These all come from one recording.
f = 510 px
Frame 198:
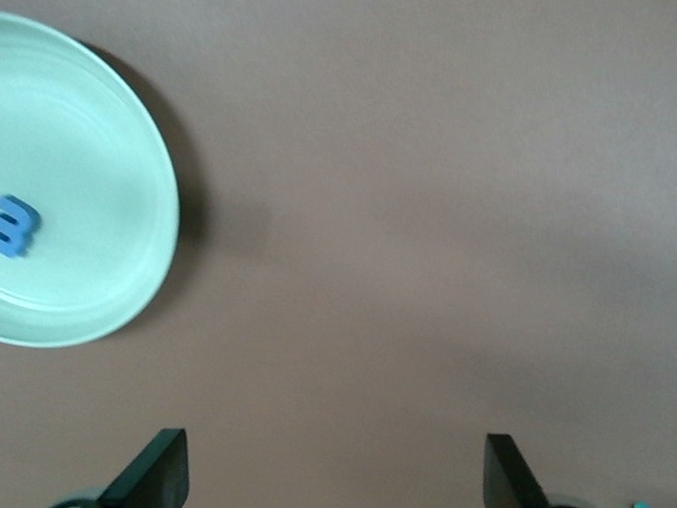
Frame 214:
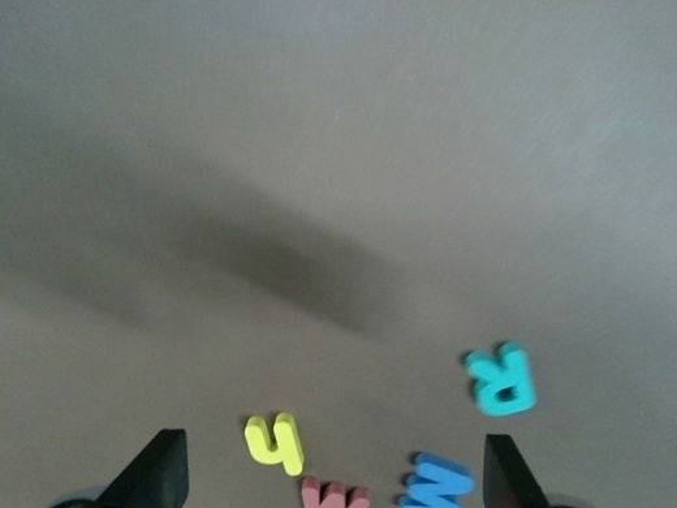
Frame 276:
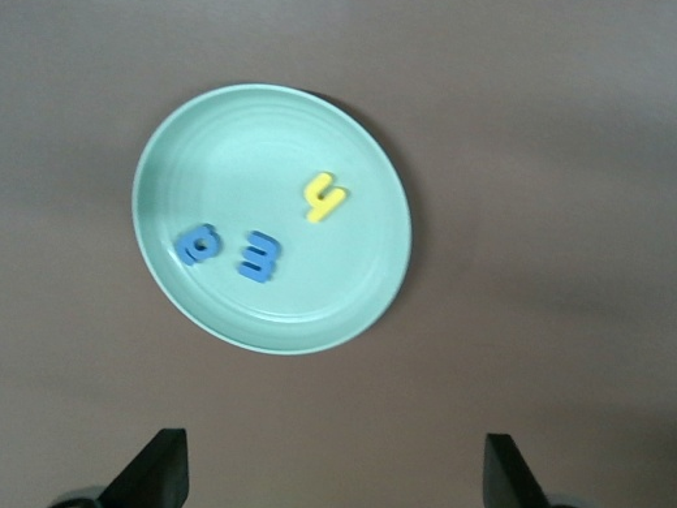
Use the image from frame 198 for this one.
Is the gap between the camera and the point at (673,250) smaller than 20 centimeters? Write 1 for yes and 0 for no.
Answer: 0
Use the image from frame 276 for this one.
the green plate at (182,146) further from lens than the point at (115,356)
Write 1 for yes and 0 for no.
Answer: 0
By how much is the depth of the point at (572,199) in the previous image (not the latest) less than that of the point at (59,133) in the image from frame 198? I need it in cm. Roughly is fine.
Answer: 12
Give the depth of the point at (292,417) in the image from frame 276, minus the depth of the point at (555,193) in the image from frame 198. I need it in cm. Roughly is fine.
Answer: 14
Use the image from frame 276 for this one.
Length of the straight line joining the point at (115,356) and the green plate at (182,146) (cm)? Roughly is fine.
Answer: 21
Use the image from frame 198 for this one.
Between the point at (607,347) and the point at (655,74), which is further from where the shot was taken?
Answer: point at (607,347)
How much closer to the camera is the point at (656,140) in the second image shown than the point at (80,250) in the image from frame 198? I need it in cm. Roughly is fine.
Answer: 15
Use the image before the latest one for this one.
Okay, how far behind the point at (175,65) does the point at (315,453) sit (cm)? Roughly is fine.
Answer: 6
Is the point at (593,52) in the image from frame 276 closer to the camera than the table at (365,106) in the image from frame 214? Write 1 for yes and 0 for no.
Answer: 0
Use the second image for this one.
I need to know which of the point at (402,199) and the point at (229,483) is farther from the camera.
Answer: point at (229,483)
